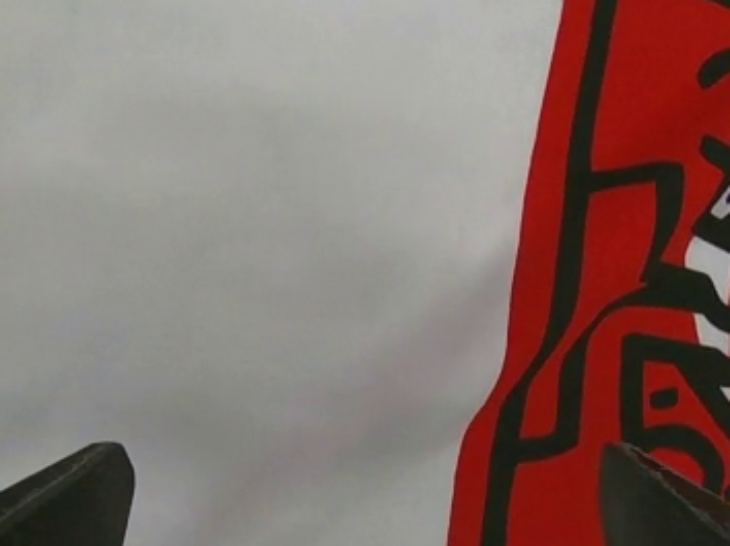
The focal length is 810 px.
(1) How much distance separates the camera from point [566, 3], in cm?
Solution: 21.5 centimetres
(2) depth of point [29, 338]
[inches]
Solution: 7.7 inches
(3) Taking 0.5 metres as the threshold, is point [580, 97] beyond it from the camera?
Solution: no
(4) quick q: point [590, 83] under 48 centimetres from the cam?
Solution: yes
